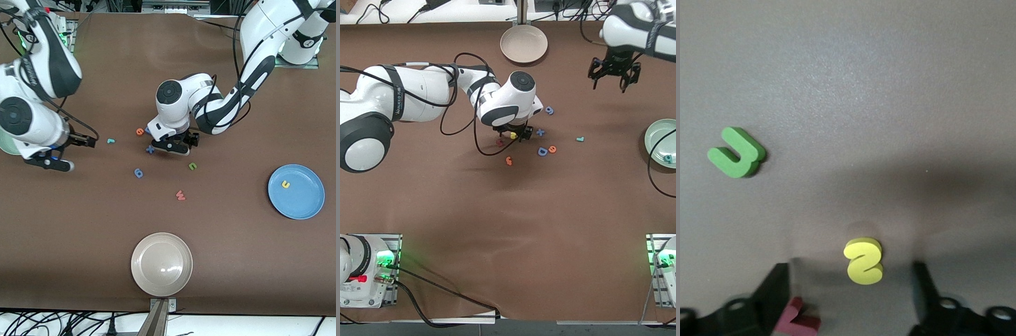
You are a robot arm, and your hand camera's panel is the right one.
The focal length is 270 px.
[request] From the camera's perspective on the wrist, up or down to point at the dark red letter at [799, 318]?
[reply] down
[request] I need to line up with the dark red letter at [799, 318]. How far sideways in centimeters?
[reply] left 3.1 cm
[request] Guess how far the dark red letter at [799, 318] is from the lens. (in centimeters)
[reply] 16.1 cm
